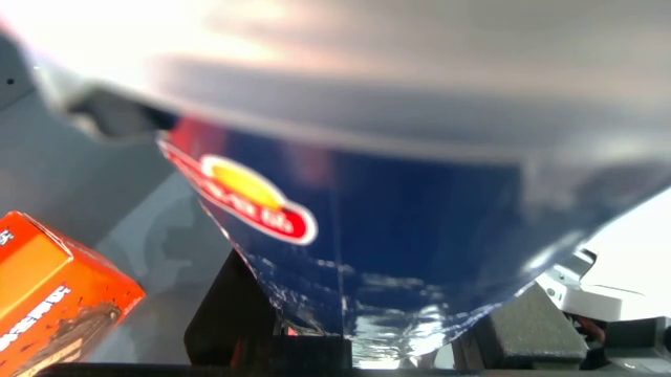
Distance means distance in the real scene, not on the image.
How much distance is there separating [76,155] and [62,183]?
27 millimetres

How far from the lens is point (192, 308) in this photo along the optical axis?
0.25 metres

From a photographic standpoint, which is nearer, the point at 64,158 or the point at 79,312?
the point at 79,312

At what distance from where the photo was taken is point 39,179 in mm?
273

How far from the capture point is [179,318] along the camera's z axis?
246 millimetres

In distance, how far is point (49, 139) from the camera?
290 mm

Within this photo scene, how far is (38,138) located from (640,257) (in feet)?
1.82

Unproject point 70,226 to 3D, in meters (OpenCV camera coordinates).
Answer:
(-0.200, 0.027, 0.261)

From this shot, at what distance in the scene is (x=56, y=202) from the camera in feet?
0.88

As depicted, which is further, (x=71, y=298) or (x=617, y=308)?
(x=617, y=308)

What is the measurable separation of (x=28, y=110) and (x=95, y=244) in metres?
0.14

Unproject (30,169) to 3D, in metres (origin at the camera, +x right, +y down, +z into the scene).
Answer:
(-0.242, -0.018, 0.276)

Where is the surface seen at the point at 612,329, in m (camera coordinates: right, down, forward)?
(0.214, 0.106, 0.264)

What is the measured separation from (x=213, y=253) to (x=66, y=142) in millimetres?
160

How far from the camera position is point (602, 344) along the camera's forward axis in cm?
26.9

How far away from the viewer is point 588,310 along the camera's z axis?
0.995 feet

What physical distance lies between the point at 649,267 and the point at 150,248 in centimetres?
44.2

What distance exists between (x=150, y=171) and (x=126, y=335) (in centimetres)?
13.0

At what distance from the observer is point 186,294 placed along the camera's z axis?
254mm

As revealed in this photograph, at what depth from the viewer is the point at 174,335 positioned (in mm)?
241

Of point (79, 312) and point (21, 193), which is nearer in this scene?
point (79, 312)
